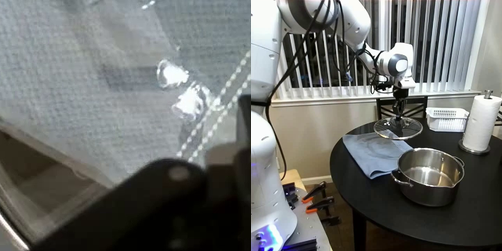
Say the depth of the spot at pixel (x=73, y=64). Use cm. 35.8 centimeters from the camera.
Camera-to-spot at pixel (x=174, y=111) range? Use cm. 36.6 centimeters or so.
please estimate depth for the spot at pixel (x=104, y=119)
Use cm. Close to 37.1 centimeters.
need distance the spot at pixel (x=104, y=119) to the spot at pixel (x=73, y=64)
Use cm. Close to 4.1 centimeters.
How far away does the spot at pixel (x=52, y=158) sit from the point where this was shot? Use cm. Depth: 38.1 centimeters.
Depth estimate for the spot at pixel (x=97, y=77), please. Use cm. Somewhere near 36.1 centimeters.
